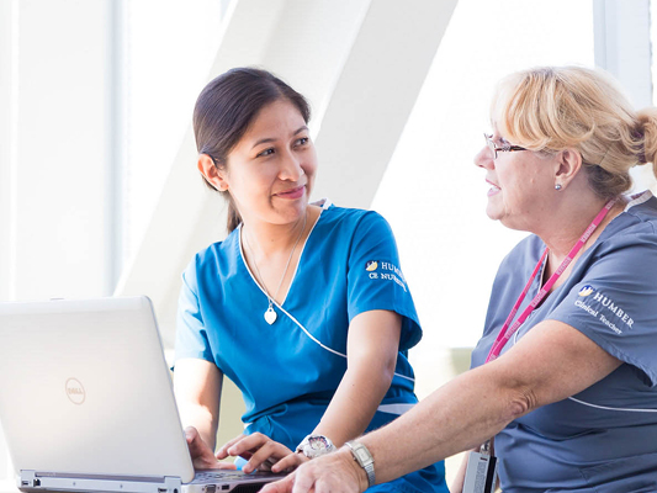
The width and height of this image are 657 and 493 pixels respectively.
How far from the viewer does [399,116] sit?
2.73 meters

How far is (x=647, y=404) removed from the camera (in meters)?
1.45

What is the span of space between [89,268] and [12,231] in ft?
1.33

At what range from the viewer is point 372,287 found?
68.2 inches

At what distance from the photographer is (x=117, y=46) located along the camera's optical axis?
4022mm

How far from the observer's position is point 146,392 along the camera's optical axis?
1.29 metres

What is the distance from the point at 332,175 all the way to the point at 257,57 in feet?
1.65

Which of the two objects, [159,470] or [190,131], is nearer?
[159,470]

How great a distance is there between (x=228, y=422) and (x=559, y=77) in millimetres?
1421

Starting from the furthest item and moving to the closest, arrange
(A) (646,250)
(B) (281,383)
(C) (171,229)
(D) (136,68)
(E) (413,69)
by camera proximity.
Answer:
(D) (136,68), (C) (171,229), (E) (413,69), (B) (281,383), (A) (646,250)

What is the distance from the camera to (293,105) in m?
1.92

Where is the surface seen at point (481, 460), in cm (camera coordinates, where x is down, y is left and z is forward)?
(41, -29, 161)

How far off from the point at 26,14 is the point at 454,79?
1.82 m

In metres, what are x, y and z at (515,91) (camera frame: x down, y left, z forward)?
(-0.29, -0.36, 1.61)

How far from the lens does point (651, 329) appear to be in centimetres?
137

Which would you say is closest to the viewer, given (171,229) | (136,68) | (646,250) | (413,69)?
(646,250)

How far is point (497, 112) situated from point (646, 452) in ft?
2.24

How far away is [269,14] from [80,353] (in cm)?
182

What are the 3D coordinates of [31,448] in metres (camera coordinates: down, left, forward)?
(0.35, 0.51, 1.46)

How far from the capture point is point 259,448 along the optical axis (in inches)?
58.3

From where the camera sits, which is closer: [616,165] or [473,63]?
[616,165]

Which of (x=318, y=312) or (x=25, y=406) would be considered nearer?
(x=25, y=406)

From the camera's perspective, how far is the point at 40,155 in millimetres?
3580
